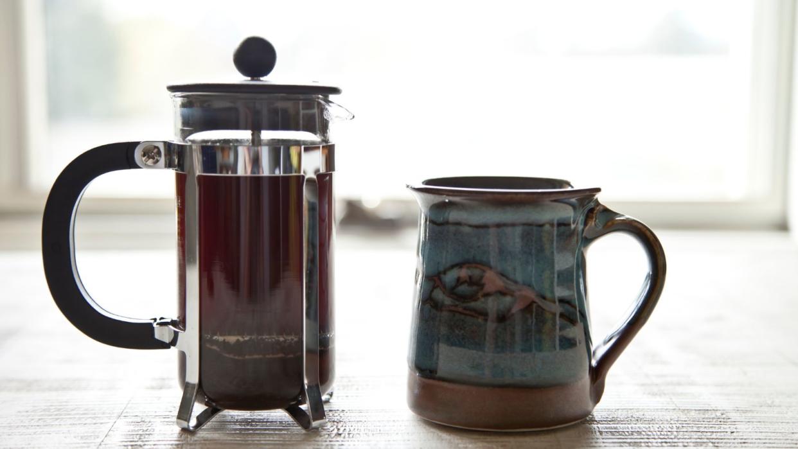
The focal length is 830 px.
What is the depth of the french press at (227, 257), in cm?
48.1
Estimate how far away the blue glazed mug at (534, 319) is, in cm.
46.8
